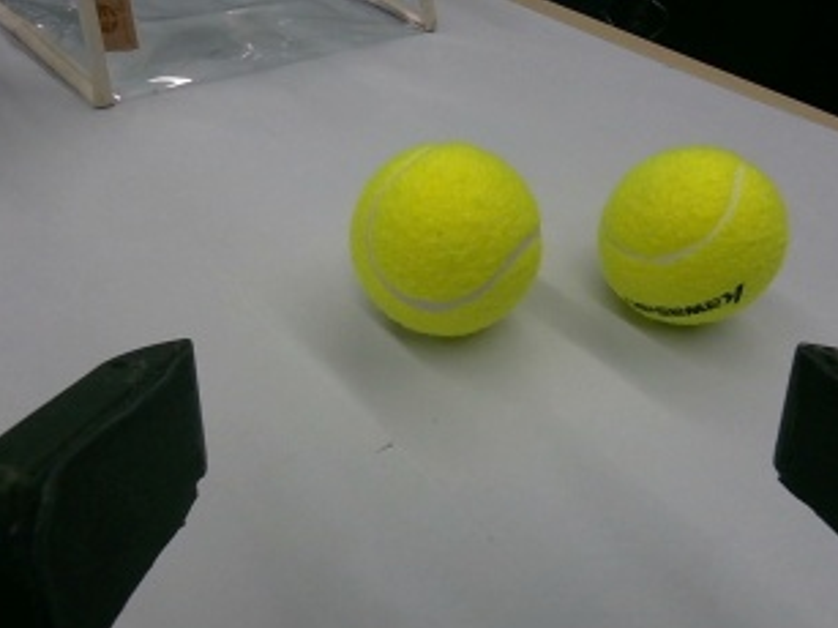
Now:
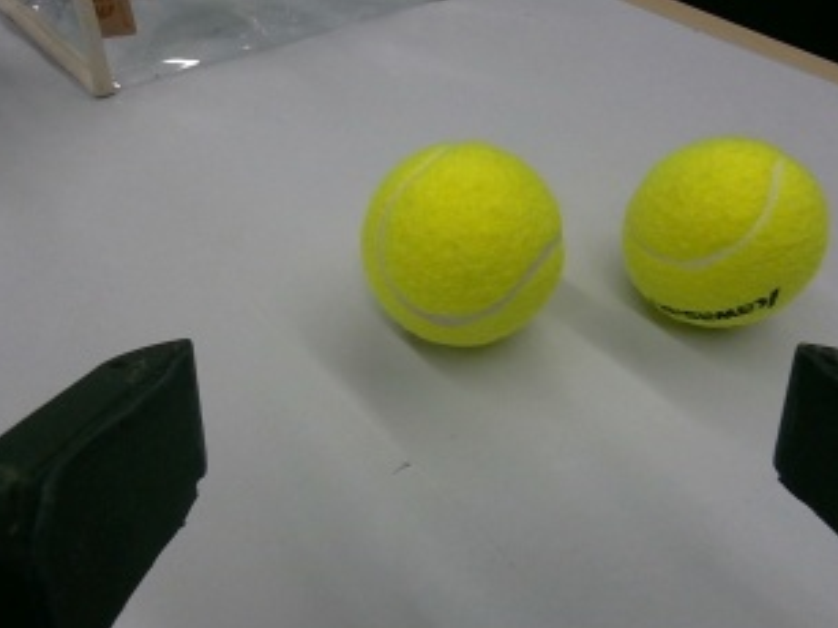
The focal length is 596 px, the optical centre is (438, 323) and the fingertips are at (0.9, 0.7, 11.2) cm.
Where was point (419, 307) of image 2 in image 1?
[403, 292]
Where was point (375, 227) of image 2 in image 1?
[363, 219]
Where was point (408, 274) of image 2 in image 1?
[393, 259]
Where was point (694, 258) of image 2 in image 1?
[664, 254]
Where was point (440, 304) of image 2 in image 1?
[424, 289]
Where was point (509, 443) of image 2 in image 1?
[490, 428]
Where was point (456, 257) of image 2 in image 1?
[440, 243]
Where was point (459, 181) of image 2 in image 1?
[444, 173]
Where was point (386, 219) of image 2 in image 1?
[374, 210]
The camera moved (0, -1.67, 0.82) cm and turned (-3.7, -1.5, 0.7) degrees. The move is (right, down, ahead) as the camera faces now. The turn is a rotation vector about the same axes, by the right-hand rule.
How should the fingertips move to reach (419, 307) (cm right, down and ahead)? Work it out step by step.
Match in image 1: (403, 292)
Lens distortion: small
Corrected for the turn = (403, 292) rotated by (3.7, 1.5, -0.7) degrees = (418, 254)
Parallax in y = 254 - 307 = -53 px
Pixels from centre = 254 - 323 = -69 px
Depth = (focal length * move down - pixels from centre * move ahead) / parallax = (596 * (-1.67) - (-69) * 0.82) / (-53) = (-995.32 - (-56.58)) / (-53) = -938.74 / (-53) = 17.7 cm
Right of the camera = (x - centre x) * depth / focal length = (419 - 438) * 17.7 / 596 = -0.6 cm
Down from the camera = (y - centre y) * depth / focal length = (307 - 323) * 17.7 / 596 = -0.5 cm
Offset = (right, down, depth) - fingertips = (-0.6, -0.5, 17.7) - (0.9, 0.7, 11.2) = (-1.5, -1.2, 6.5) cm
Between the fingers? no
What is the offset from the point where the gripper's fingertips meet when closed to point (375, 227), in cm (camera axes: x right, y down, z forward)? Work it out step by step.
Match in image 1: (363, 219)
Lens distortion: small
Corrected for the turn = (363, 219) rotated by (3.7, 1.5, -0.7) degrees = (376, 180)
Parallax in y = 180 - 227 = -47 px
Pixels from centre = 180 - 323 = -143 px
Depth = (focal length * move down - pixels from centre * move ahead) / parallax = (596 * (-1.67) - (-143) * 0.82) / (-47) = (-995.32 - (-117.26)) / (-47) = -878.06 / (-47) = 18.7 cm
Right of the camera = (x - centre x) * depth / focal length = (375 - 438) * 18.7 / 596 = -2.0 cm
Down from the camera = (y - centre y) * depth / focal length = (227 - 323) * 18.7 / 596 = -3.0 cm
Offset = (right, down, depth) - fingertips = (-2.0, -3.0, 18.7) - (0.9, 0.7, 11.2) = (-2.9, -3.7, 7.5) cm
Between the fingers? no
